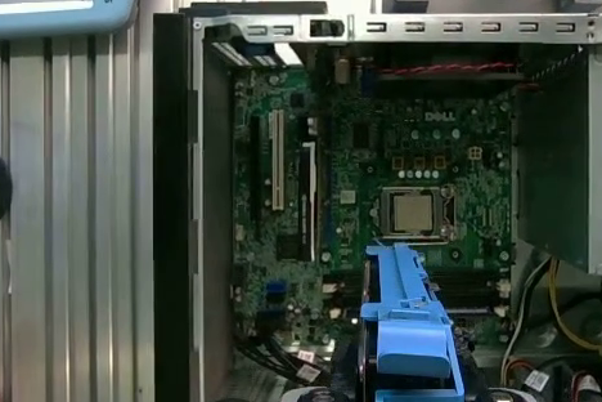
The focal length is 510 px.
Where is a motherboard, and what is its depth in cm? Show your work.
Position in the image: (341, 170)
Edge pixels: (236, 206), (512, 206)
Span in the image = 512 − 236 = 276 px
Actual span ≈ 24.3 cm
Depth = focal length × actual span / span in the image = 510 × 24.3 / 276 = 44.9 cm
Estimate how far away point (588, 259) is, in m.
0.31
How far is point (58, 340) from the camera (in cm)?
46.2
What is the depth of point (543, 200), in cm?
39.1
